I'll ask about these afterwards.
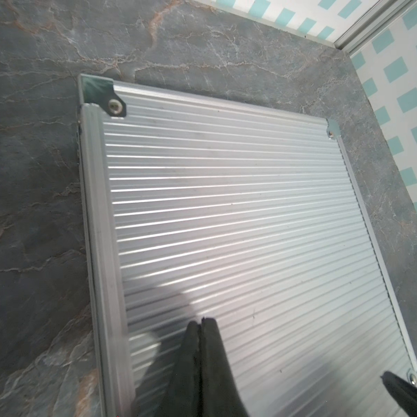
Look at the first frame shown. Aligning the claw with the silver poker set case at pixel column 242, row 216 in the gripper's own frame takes 0.9 inches right and 0.9 inches up.
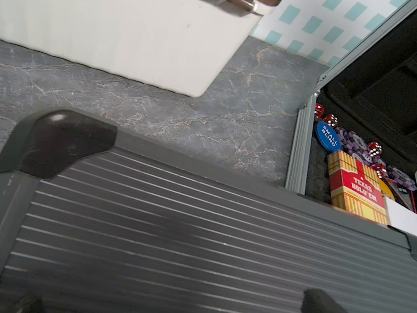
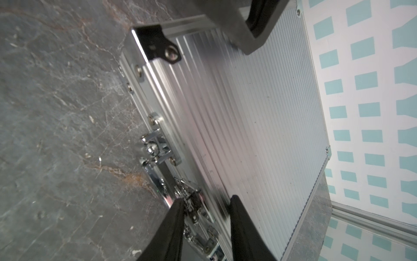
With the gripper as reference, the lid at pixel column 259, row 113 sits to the right.
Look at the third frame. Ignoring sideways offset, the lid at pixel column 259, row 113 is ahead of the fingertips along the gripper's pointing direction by 2.1 inches.
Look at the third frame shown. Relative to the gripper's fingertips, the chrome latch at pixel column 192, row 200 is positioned 0.4 inches left, 0.1 inches up and 0.2 inches forward.
